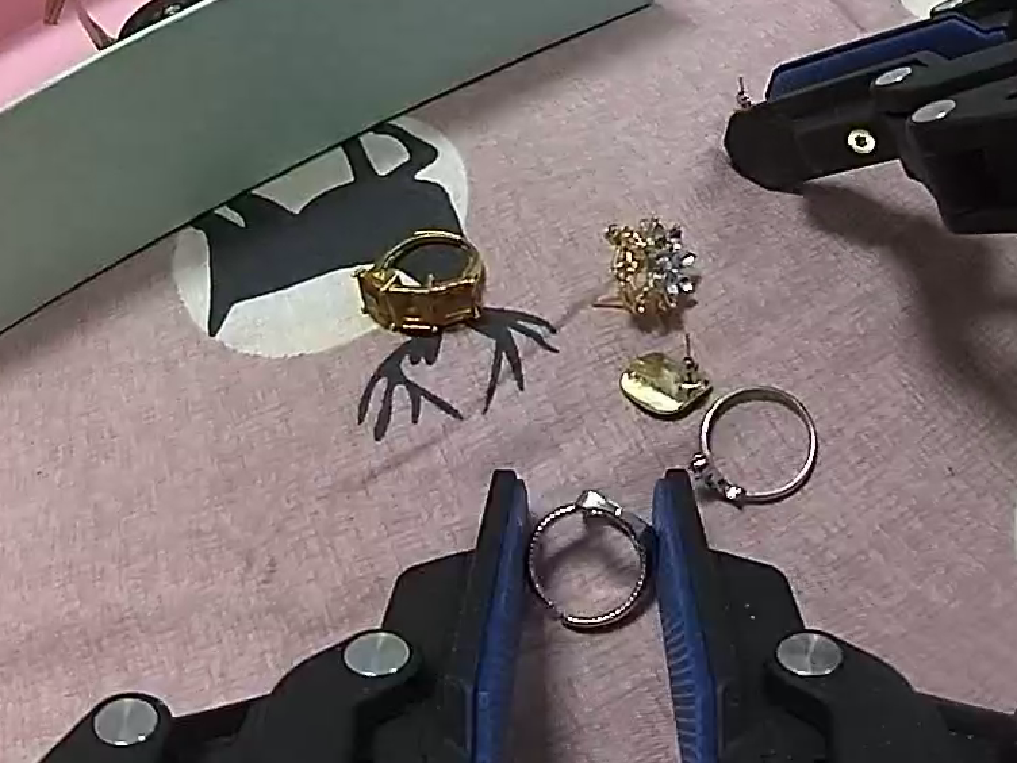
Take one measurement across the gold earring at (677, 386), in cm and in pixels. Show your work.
Actual span ≈ 1.5 cm
Edges: (620, 386), (712, 386)
Span in the image = 712 − 620 = 92 px
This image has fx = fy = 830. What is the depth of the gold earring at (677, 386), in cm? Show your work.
Depth = focal length × actual span ÷ span in the image = 830 × 1.5 ÷ 92 = 13.5 cm
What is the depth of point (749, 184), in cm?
17.1
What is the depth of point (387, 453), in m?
0.13
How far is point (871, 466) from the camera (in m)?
0.12
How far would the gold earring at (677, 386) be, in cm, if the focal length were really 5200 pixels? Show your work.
Depth = focal length × actual span ÷ span in the image = 5200 × 1.5 ÷ 92 = 84.8 cm
